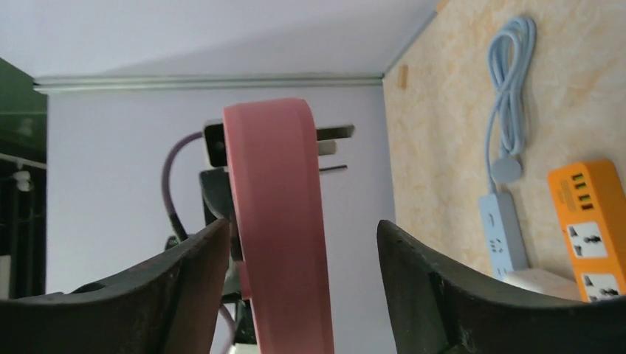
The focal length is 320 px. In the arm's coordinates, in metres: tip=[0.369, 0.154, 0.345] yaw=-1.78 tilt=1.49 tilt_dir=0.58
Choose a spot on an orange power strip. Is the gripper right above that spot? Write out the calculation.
Orange power strip: pixel (585, 186)
Going straight down, the gripper lands: right of the picture
Offset right in the picture: about -0.131 m
Offset up in the picture: about 0.000 m
Picture right, in the arm's axes = (cos(yaw), sin(yaw)) = (cos(-1.78), sin(-1.78)) = (-0.208, -0.978)
Picture up, in the arm's axes = (-sin(yaw), cos(yaw)) = (0.978, -0.208)
Move = offset right * picture right + offset up * picture up = -0.131 * (-0.208, -0.978) + 0.000 * (0.978, -0.208) = (0.027, 0.128) m
Goal = tip + move = (0.369, 0.154) + (0.027, 0.128) = (0.396, 0.282) m
Length of the move = sqrt(0.027^2 + 0.128^2) = 0.131 m
Lined up (within 0.02 m)? 0.131 >= 0.02, so no
